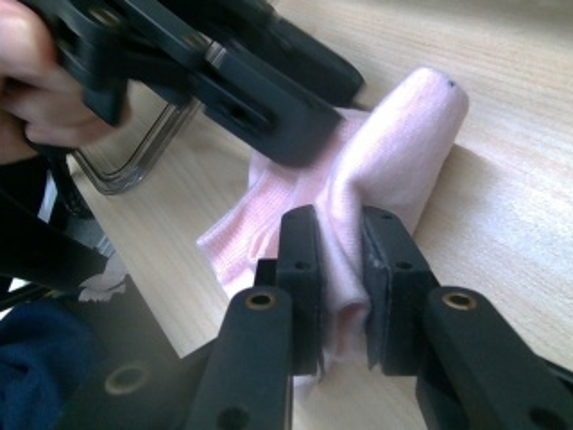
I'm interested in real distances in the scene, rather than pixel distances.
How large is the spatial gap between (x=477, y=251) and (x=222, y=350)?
0.286 feet

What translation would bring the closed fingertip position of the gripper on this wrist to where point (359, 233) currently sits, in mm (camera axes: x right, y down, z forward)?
(3, -2, -24)

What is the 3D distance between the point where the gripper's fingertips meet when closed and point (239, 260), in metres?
0.033

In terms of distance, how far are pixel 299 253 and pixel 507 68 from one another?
4.00 inches

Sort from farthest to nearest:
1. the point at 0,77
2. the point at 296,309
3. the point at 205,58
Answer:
the point at 0,77 → the point at 205,58 → the point at 296,309

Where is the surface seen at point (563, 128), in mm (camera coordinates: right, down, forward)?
(81, -25, 110)

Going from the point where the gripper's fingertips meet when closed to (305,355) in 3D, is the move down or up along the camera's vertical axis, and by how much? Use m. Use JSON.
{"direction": "down", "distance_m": 0.020}

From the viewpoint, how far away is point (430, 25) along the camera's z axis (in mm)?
147

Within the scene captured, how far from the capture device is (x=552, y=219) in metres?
0.104

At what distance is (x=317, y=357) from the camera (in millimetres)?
74

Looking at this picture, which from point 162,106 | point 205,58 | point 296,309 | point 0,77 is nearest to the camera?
point 296,309

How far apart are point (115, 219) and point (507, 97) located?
20.1cm

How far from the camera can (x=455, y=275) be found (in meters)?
0.114

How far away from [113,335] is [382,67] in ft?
0.808

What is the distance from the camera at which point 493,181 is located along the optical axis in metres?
0.116

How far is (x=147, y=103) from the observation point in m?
0.243

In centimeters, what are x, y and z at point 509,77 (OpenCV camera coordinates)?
(7.3, -4.5, 12.3)

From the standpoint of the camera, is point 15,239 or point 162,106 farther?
point 15,239

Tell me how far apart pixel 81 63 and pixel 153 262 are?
11.2 centimetres

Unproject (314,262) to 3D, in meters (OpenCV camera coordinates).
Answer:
(0.005, 0.009, 0.074)

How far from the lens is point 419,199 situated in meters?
0.114

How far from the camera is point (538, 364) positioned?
0.050 meters

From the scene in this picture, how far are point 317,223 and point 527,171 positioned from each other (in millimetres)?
68

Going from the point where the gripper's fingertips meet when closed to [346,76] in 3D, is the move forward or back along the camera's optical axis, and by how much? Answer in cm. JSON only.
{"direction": "forward", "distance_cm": 2.5}

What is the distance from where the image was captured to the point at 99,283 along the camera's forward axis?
0.350 m

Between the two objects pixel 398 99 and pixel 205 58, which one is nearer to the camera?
pixel 398 99

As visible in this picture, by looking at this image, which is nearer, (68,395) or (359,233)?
(359,233)
